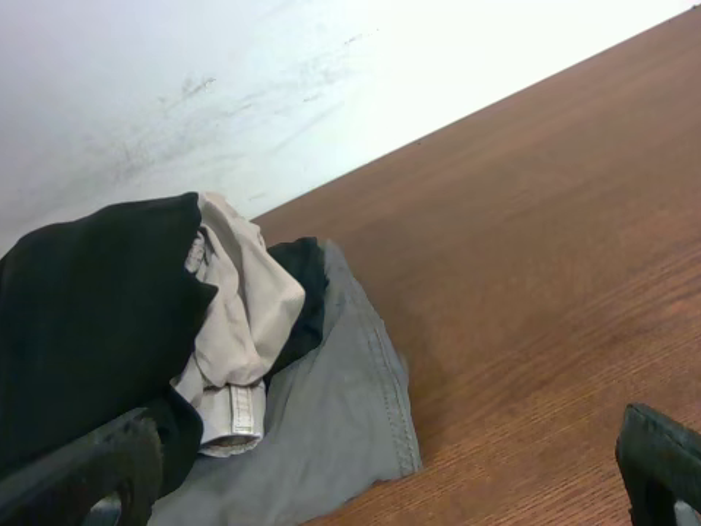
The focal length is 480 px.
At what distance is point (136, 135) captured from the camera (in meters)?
0.561

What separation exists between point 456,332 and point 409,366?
41mm

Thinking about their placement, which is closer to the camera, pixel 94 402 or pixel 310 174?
pixel 94 402

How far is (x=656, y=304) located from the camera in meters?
0.277

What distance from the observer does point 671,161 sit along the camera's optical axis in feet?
1.239

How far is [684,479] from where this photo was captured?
7.0cm

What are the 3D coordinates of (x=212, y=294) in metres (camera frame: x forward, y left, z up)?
(0.237, 0.066, -0.015)

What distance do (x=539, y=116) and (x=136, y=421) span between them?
0.553 m

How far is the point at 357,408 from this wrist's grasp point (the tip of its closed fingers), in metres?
0.167

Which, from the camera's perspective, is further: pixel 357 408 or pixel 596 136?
pixel 596 136

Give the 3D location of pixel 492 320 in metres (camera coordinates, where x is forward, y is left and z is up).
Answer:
(0.325, -0.100, -0.040)

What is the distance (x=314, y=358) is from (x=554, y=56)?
54.3 cm

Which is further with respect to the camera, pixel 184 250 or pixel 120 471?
pixel 184 250

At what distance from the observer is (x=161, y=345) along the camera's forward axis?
221mm

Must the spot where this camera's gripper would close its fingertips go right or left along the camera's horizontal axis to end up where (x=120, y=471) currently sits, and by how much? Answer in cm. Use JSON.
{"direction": "left", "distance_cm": 4.7}

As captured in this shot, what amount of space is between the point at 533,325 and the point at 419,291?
4.00 inches

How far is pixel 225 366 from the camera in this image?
255mm

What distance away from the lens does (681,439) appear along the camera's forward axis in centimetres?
7.2

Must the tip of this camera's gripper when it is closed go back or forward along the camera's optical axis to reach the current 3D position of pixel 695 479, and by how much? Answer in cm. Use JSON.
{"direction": "back", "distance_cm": 2.7}

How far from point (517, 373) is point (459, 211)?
0.204 metres

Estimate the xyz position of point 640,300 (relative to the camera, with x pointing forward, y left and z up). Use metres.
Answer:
(0.285, -0.185, -0.024)

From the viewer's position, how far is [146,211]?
277 millimetres

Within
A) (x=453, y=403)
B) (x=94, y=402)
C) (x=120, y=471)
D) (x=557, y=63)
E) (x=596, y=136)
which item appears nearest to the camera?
(x=120, y=471)

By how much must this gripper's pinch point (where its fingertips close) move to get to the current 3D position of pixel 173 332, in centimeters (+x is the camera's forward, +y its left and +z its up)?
(12.8, 8.8, 0.2)

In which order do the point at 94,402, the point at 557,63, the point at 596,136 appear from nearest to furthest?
the point at 94,402 < the point at 596,136 < the point at 557,63

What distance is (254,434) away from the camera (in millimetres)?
258

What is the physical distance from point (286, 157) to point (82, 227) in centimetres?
35.1
